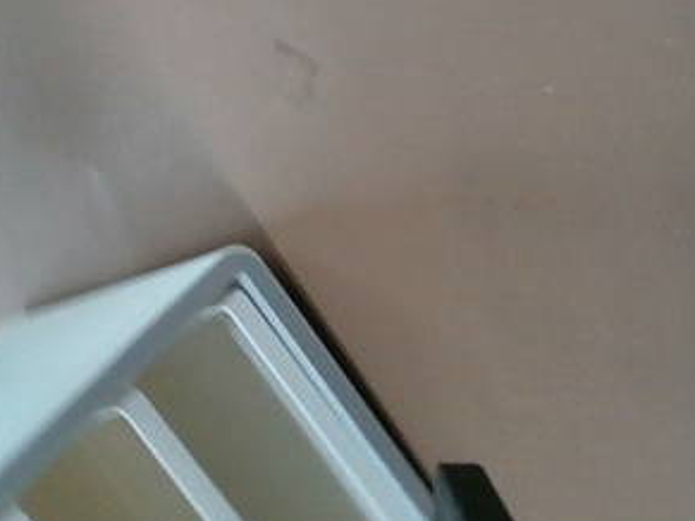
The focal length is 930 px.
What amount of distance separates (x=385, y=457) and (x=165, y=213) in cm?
16.0

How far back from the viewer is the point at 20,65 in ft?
1.537

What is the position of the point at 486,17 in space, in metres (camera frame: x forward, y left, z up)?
(0.279, -0.041, 0.073)

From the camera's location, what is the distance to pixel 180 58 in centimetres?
38.2

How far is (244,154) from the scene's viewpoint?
0.396 metres

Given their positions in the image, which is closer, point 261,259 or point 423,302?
point 423,302

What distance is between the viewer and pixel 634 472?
1.202 feet

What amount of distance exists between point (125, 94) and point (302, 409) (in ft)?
0.552

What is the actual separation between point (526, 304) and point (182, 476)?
0.157 m

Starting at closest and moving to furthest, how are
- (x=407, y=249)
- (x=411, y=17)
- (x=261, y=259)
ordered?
(x=411, y=17), (x=407, y=249), (x=261, y=259)

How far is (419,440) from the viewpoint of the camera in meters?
0.450

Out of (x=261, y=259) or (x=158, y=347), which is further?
(x=261, y=259)

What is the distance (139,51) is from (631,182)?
0.712 ft

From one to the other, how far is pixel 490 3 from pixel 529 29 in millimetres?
14

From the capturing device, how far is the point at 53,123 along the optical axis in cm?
48.4

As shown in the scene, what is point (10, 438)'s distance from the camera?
0.361m

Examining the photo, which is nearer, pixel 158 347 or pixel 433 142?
pixel 433 142

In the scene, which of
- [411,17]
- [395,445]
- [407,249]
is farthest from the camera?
[395,445]

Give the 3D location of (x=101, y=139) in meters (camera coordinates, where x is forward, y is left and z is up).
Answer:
(0.464, 0.127, 0.062)

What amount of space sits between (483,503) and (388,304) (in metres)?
0.258

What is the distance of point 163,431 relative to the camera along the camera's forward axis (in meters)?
0.388

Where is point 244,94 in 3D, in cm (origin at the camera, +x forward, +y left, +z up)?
(37.1, 4.2, 6.8)

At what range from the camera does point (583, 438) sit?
1.225 feet
